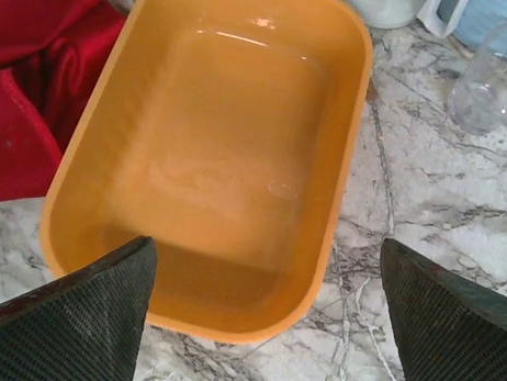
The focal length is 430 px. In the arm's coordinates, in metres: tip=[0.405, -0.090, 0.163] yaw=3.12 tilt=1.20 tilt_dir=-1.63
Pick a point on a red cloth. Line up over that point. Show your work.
Red cloth: at (21, 29)
Going straight down, the gripper lands at: (239, 291)
Offset right in the picture ≈ -0.169 m
Offset up in the picture ≈ 0.189 m
Picture right, in the arm's axes = (cos(yaw), sin(yaw)) = (cos(3.12), sin(3.12)) = (-1.000, 0.022)
Picture up, in the arm's axes = (-sin(yaw), cos(yaw)) = (-0.022, -1.000)
Move = offset right × picture right + offset up × picture up = -0.169 × (-1.000, 0.022) + 0.189 × (-0.022, -1.000) = (0.165, -0.193) m
New position = tip + move = (0.405, -0.090) + (0.165, -0.193) = (0.570, -0.283) m
Distance to move = √(0.165² + (-0.193)²) = 0.254 m
Lined up before the move (within 0.02 m)? 0.254 ≥ 0.02, so no
